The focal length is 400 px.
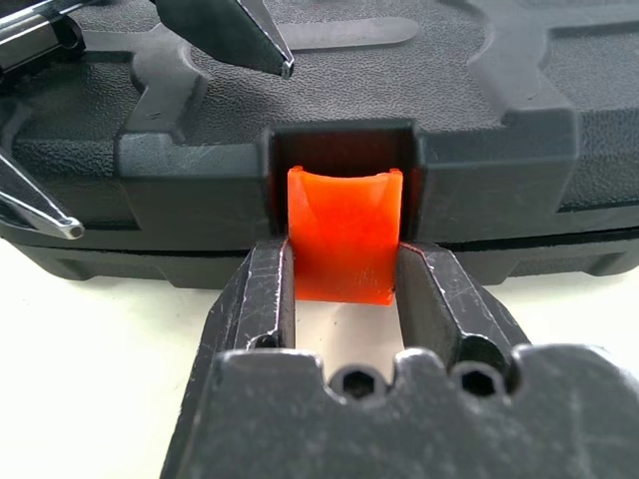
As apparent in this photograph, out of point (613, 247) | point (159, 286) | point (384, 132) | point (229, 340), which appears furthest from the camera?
point (159, 286)

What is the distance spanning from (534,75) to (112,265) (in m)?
0.15

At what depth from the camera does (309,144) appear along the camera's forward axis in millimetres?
101

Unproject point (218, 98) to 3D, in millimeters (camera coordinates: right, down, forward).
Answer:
(-27, -39, 111)

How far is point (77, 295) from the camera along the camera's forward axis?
14.5 centimetres

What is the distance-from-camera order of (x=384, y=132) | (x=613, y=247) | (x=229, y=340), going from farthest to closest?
(x=613, y=247) → (x=384, y=132) → (x=229, y=340)

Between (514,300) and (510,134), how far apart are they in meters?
0.06

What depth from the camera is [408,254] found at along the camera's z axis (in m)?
0.09

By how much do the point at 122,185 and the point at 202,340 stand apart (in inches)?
2.11

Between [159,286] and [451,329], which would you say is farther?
[159,286]

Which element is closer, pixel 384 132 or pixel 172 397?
pixel 384 132

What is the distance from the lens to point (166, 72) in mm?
120

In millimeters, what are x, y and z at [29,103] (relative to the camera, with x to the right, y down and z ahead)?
(-83, -38, 114)

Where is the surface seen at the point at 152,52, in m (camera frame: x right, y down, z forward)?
(-0.054, -0.060, 0.129)

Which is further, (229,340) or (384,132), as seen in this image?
(384,132)

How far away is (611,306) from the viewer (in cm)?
12.8

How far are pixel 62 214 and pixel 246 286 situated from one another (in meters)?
0.05

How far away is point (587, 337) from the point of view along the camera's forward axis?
123mm

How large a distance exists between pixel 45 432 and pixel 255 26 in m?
0.13

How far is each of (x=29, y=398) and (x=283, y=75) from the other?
0.409 feet

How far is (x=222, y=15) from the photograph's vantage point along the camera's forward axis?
10.0 cm

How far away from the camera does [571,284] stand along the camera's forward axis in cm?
13.4

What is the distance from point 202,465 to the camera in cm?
4.5
